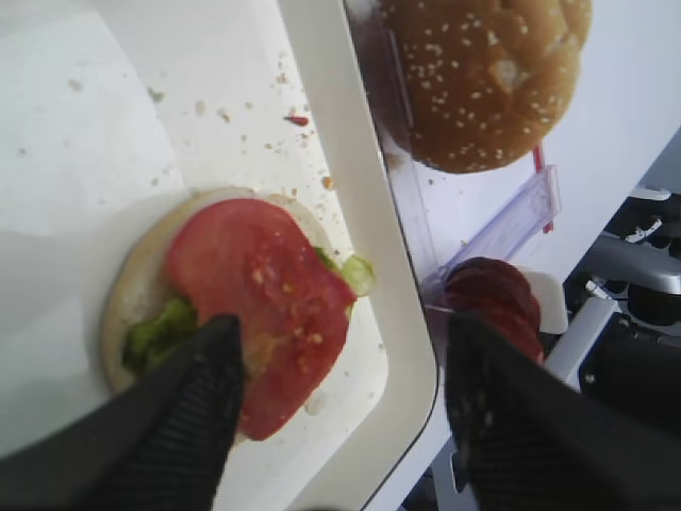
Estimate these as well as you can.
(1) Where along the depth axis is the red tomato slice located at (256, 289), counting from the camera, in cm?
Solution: 16.4
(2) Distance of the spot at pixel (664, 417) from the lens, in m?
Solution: 0.363
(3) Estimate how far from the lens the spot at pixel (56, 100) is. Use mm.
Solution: 146
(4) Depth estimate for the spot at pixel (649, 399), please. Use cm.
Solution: 37.2
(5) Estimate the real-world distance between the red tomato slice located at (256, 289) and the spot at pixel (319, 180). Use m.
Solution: 0.070
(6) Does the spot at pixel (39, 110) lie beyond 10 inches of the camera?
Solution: No.
